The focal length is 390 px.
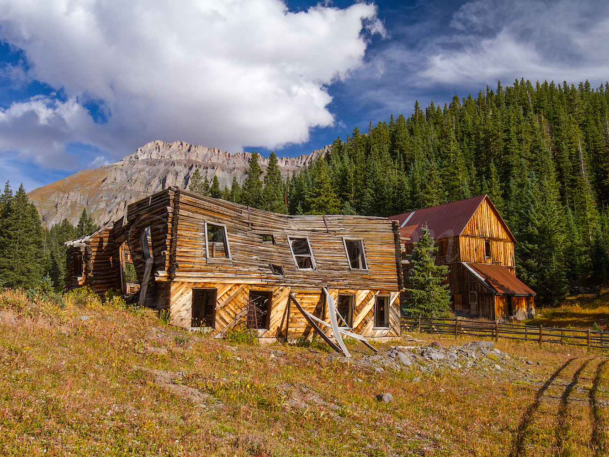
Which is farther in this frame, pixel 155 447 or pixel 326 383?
pixel 326 383

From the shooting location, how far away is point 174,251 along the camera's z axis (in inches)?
666

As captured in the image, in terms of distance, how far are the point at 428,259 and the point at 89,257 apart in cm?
2471

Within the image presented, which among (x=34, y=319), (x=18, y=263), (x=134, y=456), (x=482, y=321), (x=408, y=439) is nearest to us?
(x=134, y=456)

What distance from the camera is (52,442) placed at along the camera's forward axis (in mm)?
5847

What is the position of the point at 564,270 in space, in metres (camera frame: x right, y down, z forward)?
(30.12, 4.86, 45.34)

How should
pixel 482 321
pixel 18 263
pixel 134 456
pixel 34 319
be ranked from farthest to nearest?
pixel 18 263
pixel 482 321
pixel 34 319
pixel 134 456

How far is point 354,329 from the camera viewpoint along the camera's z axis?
72.1 ft

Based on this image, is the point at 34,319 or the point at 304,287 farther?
the point at 304,287

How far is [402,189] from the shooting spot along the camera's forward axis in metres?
64.8

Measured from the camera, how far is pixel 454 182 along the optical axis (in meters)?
68.9

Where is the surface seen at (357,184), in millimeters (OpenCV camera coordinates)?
(10053, -8360, 73921)

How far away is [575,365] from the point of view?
1788 cm

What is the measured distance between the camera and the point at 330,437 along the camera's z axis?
26.6ft

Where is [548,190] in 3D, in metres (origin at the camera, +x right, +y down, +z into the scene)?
(35.81, -5.60, 57.53)

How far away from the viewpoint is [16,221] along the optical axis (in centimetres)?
5331

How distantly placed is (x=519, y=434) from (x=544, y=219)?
46.9 m

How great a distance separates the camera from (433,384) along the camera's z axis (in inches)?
536

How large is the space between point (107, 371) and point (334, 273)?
14034mm

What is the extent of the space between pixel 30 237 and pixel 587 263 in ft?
245

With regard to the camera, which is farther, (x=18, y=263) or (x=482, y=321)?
(x=18, y=263)

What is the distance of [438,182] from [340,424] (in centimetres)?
5982

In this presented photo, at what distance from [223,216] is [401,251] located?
11.4 metres
